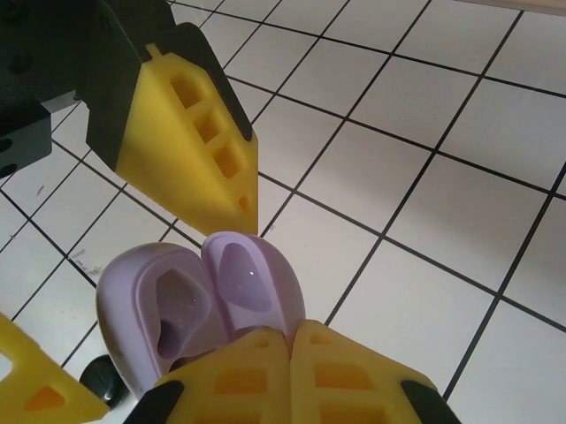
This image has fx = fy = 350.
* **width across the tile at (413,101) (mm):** 92
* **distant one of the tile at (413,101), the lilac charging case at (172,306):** tile
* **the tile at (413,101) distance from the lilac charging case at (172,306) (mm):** 352
